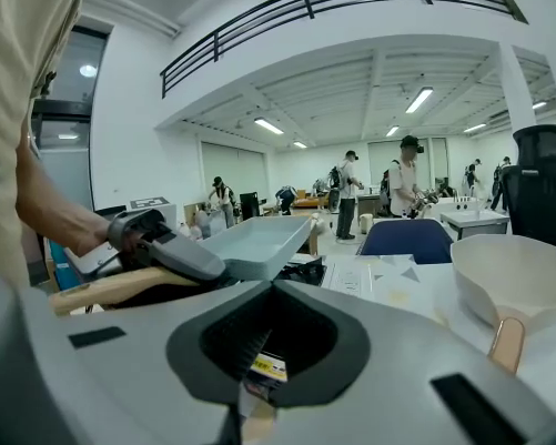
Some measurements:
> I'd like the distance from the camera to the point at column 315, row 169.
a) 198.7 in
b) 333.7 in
a) 198.7 in
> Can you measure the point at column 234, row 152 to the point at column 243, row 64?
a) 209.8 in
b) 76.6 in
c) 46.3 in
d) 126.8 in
d) 126.8 in
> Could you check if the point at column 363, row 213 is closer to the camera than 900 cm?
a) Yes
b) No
a) Yes
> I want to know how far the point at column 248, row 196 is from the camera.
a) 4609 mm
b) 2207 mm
a) 4609 mm
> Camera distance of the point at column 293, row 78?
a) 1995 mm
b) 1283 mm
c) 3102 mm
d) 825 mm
a) 1995 mm
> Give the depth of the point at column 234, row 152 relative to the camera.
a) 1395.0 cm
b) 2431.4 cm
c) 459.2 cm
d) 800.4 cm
c) 459.2 cm
